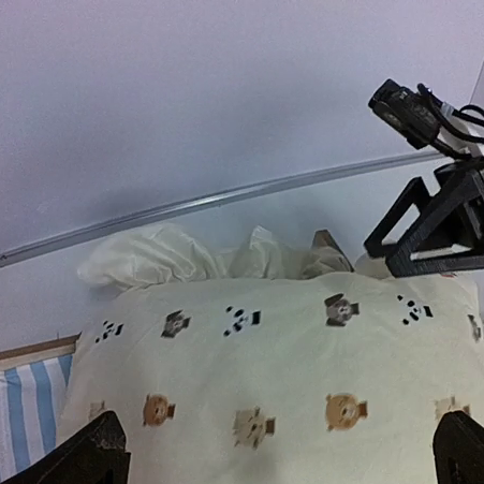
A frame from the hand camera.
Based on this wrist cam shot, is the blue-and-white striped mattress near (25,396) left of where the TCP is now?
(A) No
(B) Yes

(B) Yes

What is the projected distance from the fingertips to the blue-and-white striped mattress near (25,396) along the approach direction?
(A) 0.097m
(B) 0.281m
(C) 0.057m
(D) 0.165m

(D) 0.165m

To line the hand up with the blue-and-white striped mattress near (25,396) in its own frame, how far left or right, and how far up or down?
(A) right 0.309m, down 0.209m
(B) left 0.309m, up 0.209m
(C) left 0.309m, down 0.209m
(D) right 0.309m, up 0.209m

(C) left 0.309m, down 0.209m

